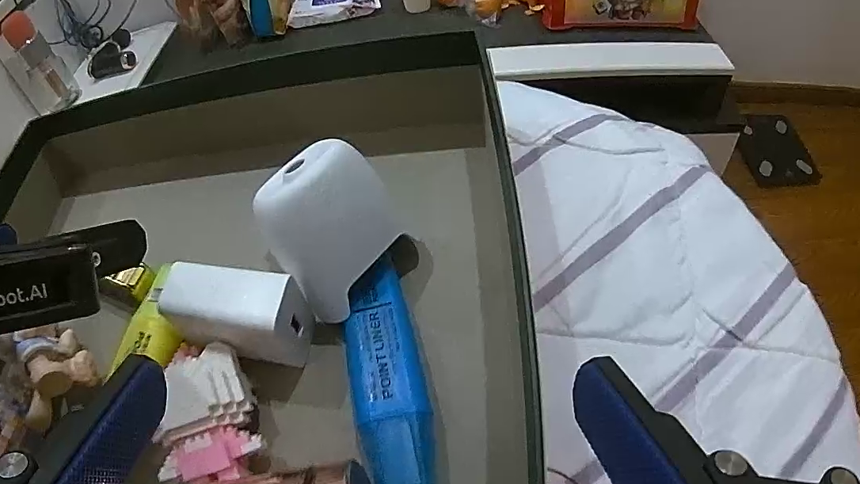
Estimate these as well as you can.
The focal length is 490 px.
If the picture were gradually cropped from its left side, which of the blue tube or the white block at x=254, y=310 would survive longer?
the blue tube

Gust hitting the white block at x=254, y=310 on its outward-facing side: would it move left or right in the photo?
right

